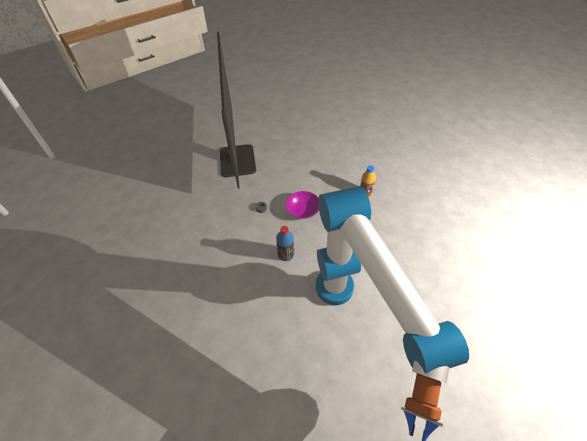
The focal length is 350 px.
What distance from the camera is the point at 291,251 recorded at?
4.397 feet

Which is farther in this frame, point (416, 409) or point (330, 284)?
point (330, 284)

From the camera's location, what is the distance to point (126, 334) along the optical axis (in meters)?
1.201

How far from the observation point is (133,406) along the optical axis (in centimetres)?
106.0

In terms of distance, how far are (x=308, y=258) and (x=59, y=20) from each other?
1.859m

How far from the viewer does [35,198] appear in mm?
1613

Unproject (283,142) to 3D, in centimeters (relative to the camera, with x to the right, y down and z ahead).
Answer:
(-5.2, -40.4, 183.5)

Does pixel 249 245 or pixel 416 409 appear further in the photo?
pixel 249 245

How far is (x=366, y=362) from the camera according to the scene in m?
1.129

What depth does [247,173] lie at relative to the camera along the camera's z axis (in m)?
1.682

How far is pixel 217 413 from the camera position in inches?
41.14

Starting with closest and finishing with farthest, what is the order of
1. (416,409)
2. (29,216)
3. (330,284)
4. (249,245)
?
(416,409) < (330,284) < (249,245) < (29,216)

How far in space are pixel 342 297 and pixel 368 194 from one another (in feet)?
1.726

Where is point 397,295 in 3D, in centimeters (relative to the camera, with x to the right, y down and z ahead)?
(25.8, 18.5, 87.5)

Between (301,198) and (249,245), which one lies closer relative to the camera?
(249,245)

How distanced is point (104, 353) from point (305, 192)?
0.964 meters

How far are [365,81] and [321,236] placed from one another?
1249mm

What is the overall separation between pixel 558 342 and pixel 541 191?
72.4cm

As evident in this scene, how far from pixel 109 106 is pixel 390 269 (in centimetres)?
194.9

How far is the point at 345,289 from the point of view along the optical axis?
1.257 m

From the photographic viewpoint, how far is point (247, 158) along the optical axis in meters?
1.749

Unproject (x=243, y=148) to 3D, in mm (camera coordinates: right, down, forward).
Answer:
(-257, -370, 1799)

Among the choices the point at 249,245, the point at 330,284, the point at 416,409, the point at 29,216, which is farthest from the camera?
the point at 29,216
